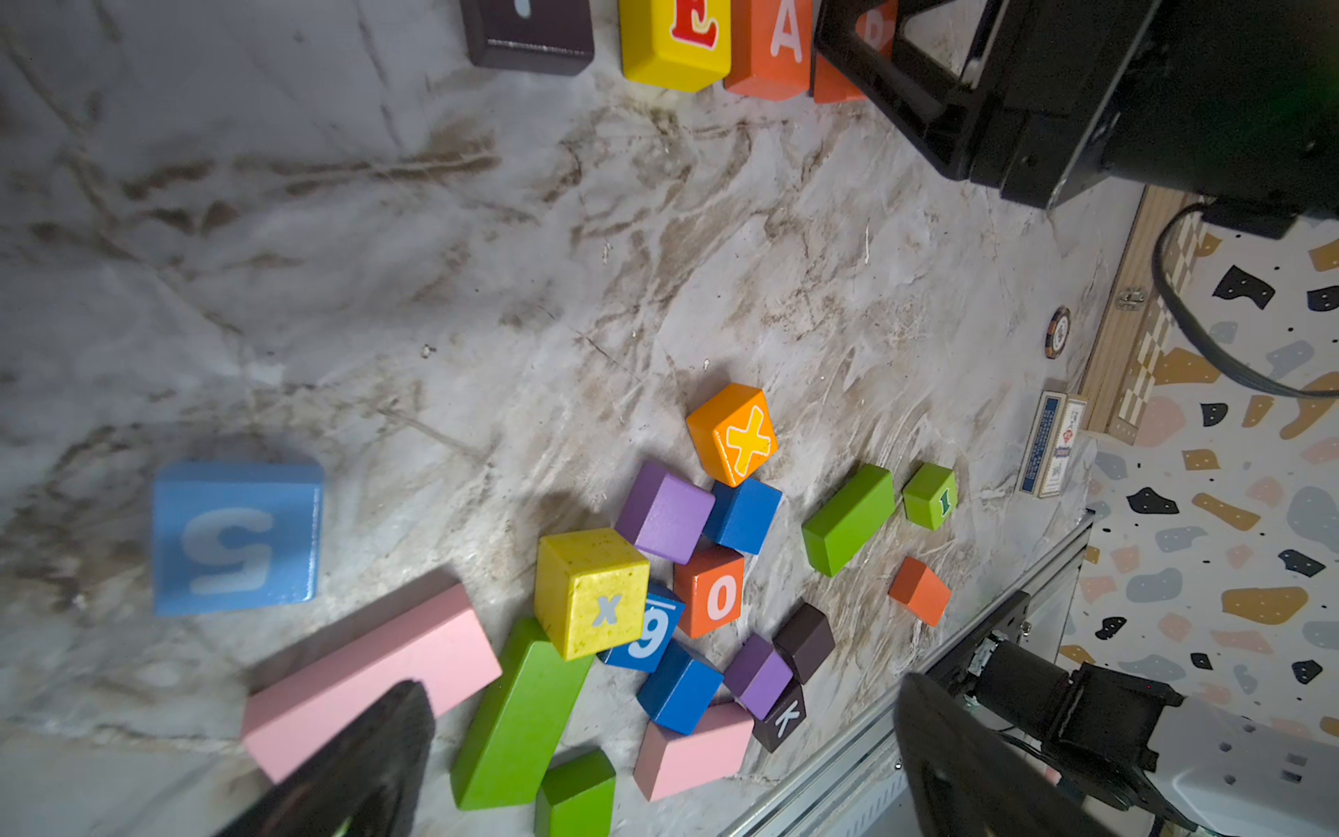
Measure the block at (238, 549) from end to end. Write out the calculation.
Real size ≈ 3.3 cm
Opposite edges: (238, 463), (238, 609)
Apparent size = 609 - 463 = 146 px
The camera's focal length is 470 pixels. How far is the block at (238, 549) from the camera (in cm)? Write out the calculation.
Depth = focal length * real size / apparent size = 470 * 3.3 / 146 = 10.6 cm
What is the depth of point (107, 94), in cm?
9.5
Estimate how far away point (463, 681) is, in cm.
14.9
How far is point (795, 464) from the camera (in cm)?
24.1
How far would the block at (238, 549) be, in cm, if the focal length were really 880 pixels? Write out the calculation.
Depth = focal length * real size / apparent size = 880 * 3.3 / 146 = 19.9 cm
